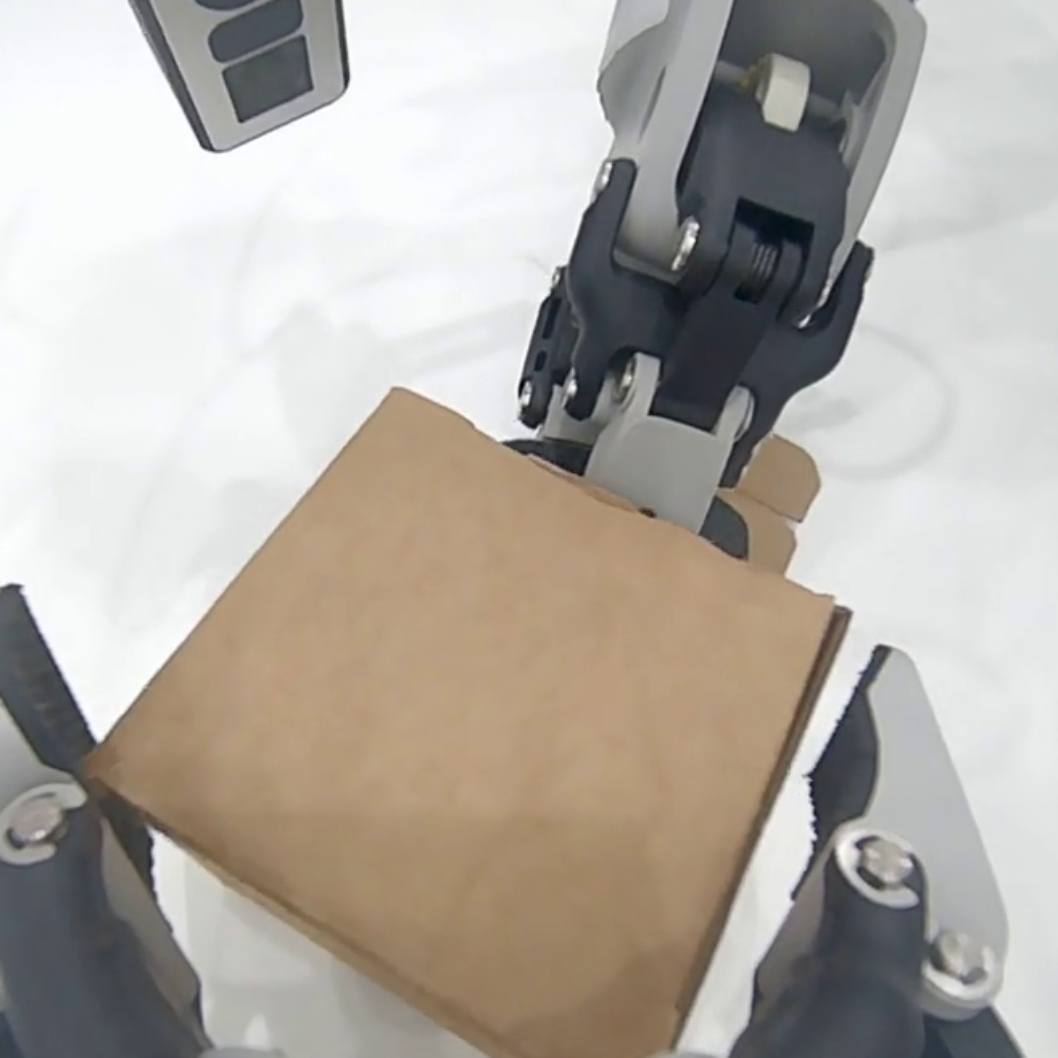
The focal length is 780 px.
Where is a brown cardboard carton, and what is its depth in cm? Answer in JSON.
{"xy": [483, 722], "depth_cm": 10.4}
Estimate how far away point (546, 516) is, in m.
0.122
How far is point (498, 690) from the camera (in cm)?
10.6
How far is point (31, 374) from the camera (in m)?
0.237
